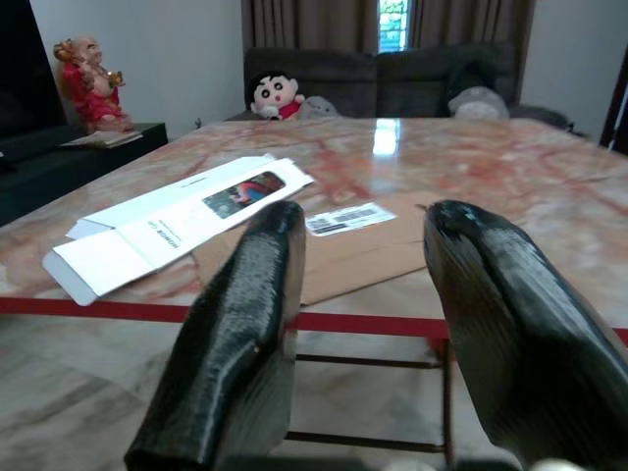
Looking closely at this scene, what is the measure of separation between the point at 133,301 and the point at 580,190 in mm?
557

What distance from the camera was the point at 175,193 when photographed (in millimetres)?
455

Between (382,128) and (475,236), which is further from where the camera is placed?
(382,128)

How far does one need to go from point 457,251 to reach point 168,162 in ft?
2.40

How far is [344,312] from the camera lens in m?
0.30

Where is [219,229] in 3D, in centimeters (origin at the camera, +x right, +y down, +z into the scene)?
(-10.4, -0.2, 43.1)

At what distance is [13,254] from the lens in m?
0.41

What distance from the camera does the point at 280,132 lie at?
925mm

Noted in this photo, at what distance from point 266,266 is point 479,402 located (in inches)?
1.95

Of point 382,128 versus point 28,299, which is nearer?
point 28,299

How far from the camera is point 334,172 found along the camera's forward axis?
24.67 inches

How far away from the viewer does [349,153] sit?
737 millimetres

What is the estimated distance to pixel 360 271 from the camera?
340 millimetres

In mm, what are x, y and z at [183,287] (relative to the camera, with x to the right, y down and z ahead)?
(-113, 49, 341)

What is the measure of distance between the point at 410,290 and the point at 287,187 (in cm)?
26.3

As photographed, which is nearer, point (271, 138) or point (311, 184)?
point (311, 184)

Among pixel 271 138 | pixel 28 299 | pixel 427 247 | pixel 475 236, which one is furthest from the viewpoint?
pixel 271 138

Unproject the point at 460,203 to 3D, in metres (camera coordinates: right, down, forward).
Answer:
(0.032, -0.006, 0.087)

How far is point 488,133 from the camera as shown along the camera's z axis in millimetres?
879

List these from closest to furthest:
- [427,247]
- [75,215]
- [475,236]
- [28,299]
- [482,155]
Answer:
[475,236] → [427,247] → [28,299] → [75,215] → [482,155]

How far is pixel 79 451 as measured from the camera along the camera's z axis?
94.8cm

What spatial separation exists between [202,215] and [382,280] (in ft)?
0.70

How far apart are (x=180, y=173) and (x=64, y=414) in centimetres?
82.8
